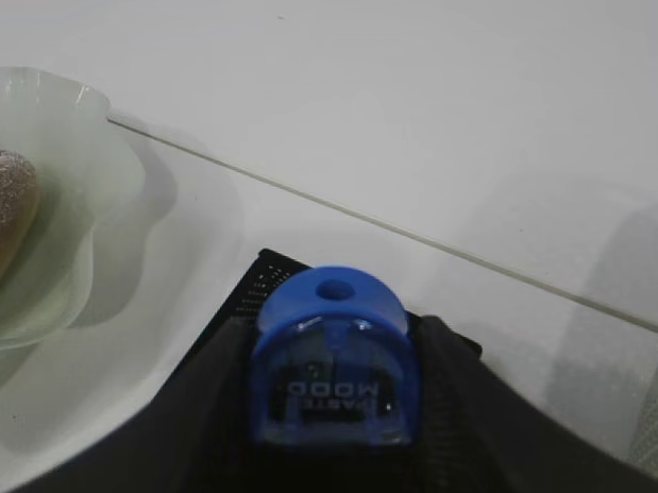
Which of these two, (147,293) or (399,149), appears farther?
(399,149)

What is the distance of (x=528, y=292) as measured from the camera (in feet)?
0.899

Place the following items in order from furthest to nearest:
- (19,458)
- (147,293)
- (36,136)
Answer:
(36,136) → (147,293) → (19,458)

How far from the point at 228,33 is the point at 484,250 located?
0.275 meters

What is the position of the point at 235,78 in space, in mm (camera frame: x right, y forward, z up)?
(-70, 387, 126)

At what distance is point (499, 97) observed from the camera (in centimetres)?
36.7

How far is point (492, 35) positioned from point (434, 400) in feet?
1.257

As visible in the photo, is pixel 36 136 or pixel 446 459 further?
pixel 36 136

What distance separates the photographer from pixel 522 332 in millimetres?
261

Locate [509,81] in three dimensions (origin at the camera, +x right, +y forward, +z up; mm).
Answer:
(132, 377, 121)

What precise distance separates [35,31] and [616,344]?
1.565ft

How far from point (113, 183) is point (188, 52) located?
174 millimetres

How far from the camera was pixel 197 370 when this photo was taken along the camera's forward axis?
3.71 inches

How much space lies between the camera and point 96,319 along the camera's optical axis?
0.899ft

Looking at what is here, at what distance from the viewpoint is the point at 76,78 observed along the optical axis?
0.392m

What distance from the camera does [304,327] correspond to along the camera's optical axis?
0.319ft

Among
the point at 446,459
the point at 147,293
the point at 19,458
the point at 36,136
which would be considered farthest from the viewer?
the point at 36,136

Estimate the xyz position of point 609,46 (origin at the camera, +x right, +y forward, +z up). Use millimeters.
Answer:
(215, 395, 154)

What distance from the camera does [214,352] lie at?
0.330 feet

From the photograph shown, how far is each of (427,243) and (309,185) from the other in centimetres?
8.3

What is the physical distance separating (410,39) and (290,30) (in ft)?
0.321

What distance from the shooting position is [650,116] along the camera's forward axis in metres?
0.349
